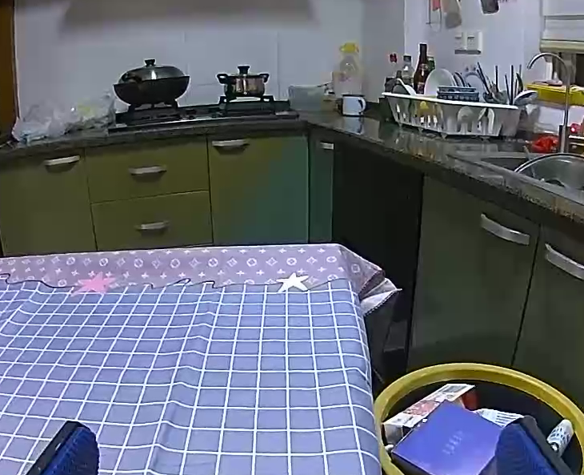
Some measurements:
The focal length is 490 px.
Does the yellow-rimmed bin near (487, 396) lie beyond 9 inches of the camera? yes
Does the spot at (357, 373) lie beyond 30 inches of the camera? no
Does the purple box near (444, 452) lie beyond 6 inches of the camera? yes
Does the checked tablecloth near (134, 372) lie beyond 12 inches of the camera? yes
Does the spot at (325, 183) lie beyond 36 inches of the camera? yes
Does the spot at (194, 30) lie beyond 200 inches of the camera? no
